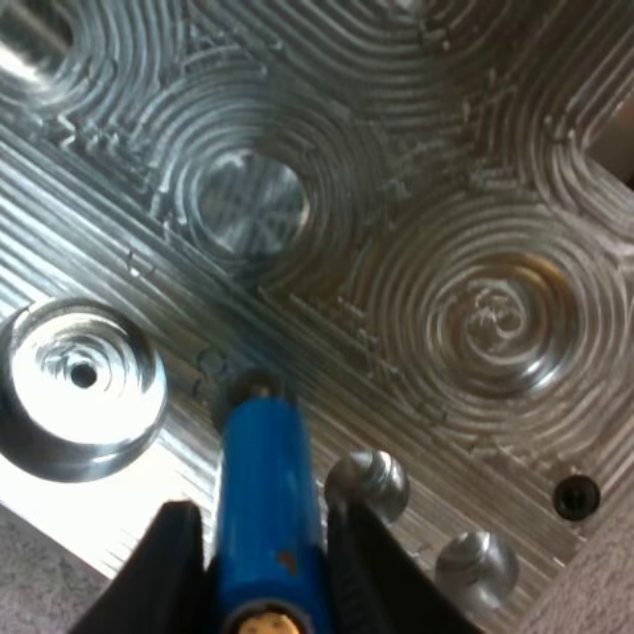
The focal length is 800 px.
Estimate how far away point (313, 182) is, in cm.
16.8
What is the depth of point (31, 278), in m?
0.171
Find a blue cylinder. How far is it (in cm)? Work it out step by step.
Pixel: (268, 538)
Opposite edges: (217, 518), (318, 515)
Span in pixels = √((318 − 217)² + (518 − 515)²) = 101 px
Actual span ≈ 1.5 cm
Depth = focal length × actual span ÷ span in pixels = 800 × 1.5 ÷ 101 = 11.9 cm
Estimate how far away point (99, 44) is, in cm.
16.3
